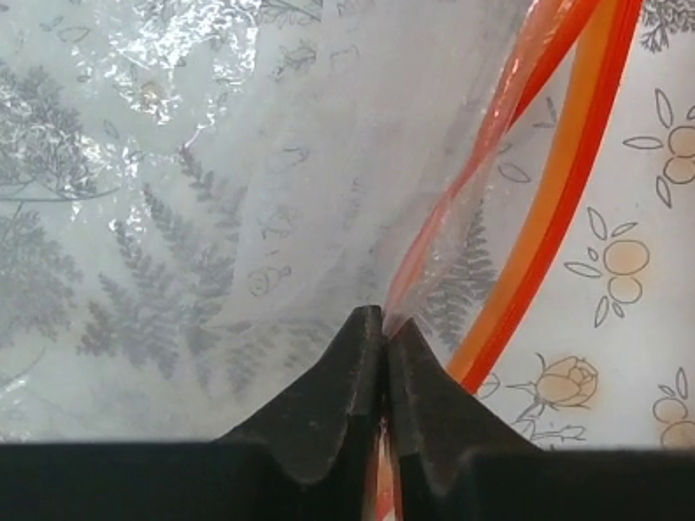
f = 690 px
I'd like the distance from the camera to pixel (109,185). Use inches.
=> Approx. 9.3 inches.
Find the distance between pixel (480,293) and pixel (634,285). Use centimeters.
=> Approx. 4.6 centimeters.
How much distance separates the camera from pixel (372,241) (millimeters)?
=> Approx. 217 millimeters.
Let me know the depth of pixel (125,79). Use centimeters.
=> Approx. 22.5 centimeters.
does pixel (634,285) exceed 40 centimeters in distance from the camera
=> No.
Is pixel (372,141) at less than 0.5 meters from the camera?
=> Yes.
